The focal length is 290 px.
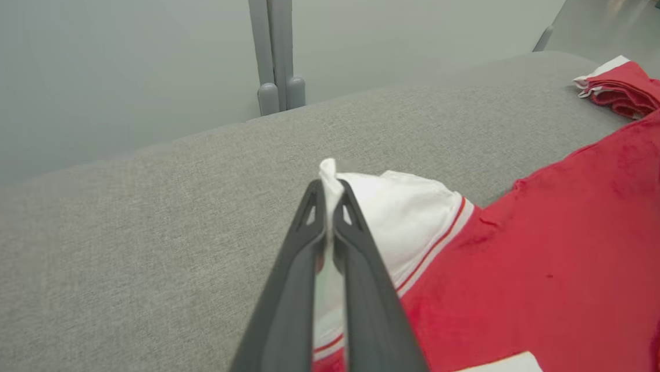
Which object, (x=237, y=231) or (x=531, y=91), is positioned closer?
(x=237, y=231)

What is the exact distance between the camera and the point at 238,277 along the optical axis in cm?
19.4

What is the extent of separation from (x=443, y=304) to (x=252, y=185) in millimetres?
173

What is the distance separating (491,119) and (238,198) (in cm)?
29.3

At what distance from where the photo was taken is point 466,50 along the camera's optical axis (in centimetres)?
81.1

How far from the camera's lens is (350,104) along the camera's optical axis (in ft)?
1.160

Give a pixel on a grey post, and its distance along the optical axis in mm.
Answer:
[277, 43], 533 mm

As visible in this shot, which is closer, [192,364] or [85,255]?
[192,364]

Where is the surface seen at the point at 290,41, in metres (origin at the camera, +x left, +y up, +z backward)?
(0.077, 0.284, -0.541)

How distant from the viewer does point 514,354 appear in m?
0.171

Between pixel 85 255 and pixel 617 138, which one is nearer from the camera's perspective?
pixel 85 255

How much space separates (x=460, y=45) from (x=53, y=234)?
0.928 m

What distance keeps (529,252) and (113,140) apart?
640 mm

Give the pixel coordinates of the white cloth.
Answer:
(329, 178)

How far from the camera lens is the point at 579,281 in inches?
8.06

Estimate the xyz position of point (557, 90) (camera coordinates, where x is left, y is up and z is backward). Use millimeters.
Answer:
(-321, 135, -394)

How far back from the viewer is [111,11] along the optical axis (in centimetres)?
37.3

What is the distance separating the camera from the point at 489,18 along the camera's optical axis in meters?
0.758

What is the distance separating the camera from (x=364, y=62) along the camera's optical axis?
26.14 inches
